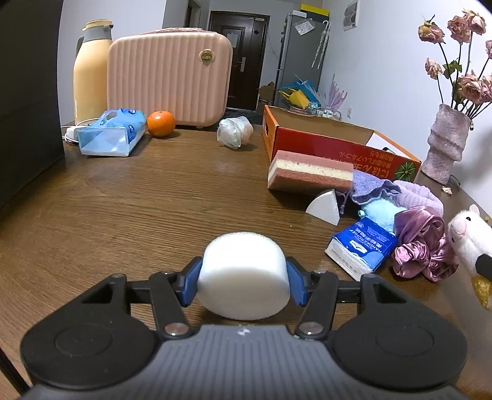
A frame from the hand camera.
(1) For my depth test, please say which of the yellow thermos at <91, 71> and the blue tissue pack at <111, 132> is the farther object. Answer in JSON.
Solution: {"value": "yellow thermos"}
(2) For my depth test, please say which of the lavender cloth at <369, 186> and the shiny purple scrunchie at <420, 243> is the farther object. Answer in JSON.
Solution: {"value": "lavender cloth"}
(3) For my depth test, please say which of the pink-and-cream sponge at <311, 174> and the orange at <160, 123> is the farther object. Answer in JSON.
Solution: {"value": "orange"}
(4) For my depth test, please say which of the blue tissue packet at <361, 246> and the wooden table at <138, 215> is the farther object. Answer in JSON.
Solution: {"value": "wooden table"}
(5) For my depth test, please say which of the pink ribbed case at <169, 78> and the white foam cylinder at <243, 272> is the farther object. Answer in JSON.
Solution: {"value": "pink ribbed case"}
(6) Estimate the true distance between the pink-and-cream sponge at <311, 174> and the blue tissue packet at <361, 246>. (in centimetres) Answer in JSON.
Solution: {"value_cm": 10.1}
